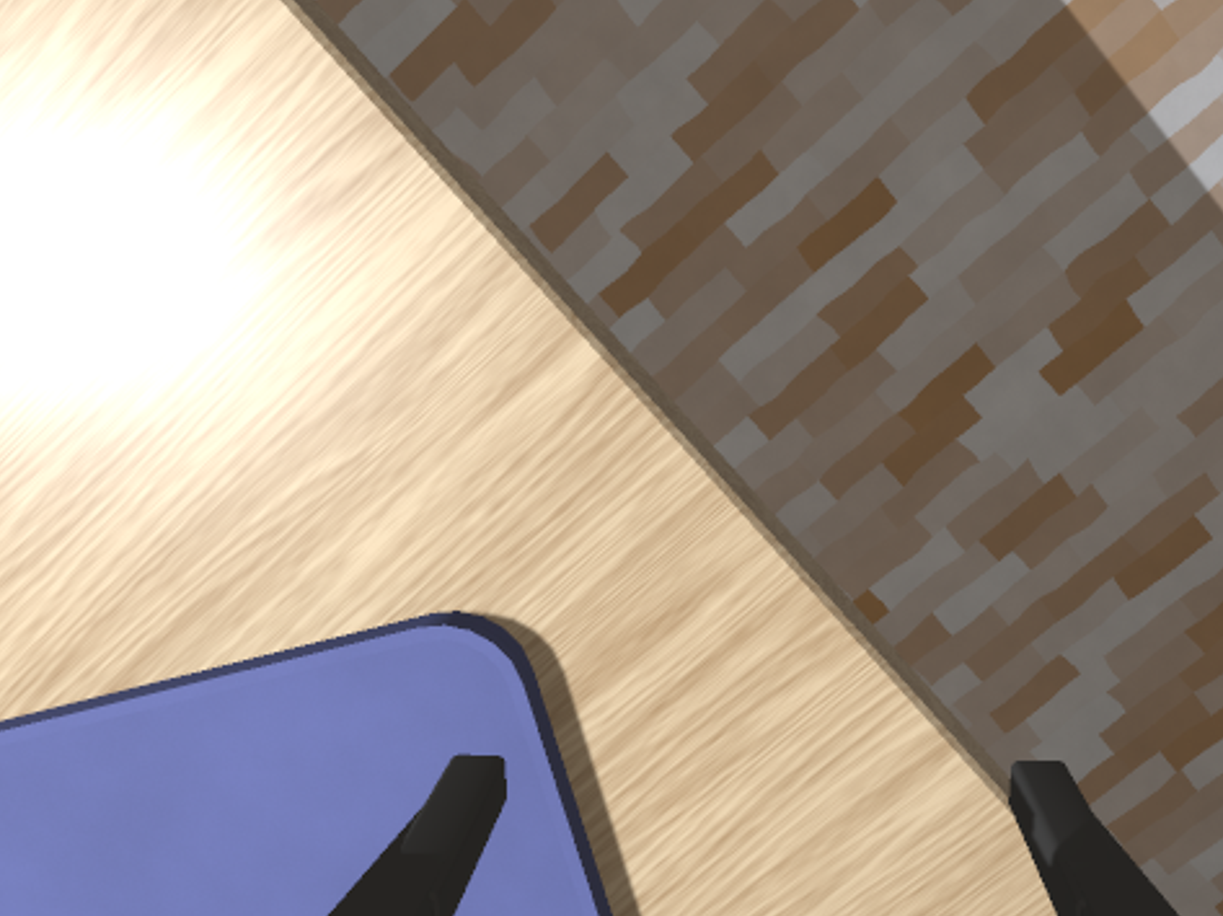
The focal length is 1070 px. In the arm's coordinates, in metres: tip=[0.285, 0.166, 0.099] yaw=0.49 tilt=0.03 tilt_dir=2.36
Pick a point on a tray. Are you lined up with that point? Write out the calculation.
Tray: at (231, 852)
Spot straight below the gripper: (763, 569)
Error right in the image ≈ -0.147 m
Error up in the image ≈ -0.082 m
Image right, in the arm's axes = (cos(yaw), sin(yaw)) = (cos(0.49), sin(0.49)) = (0.882, 0.471)
Image up, in the arm's axes = (-sin(yaw), cos(yaw)) = (-0.471, 0.882)
Move = error right * image right + error up * image up = -0.147 * (0.882, 0.471) + (-0.082) * (-0.471, 0.882) = (-0.091, -0.142) m
Goal = tip + move = (0.285, 0.166) + (-0.091, -0.142) = (0.194, 0.024) m
Distance to move = sqrt((-0.091)^2 + (-0.142)^2) = 0.169 m
Lined up (within 0.02 m)? 0.169 >= 0.02, so no
